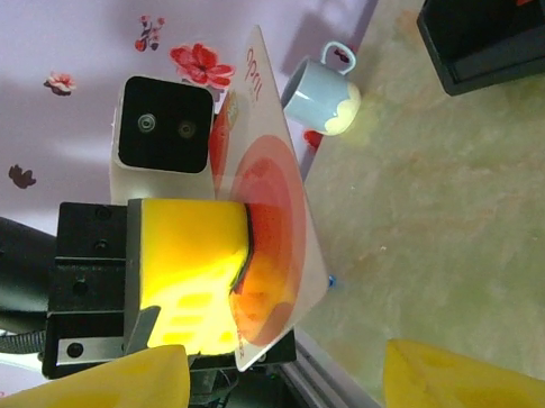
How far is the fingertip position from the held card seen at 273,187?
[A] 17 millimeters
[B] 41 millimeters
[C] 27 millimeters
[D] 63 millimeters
[B]
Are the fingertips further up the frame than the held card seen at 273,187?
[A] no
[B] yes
[A]
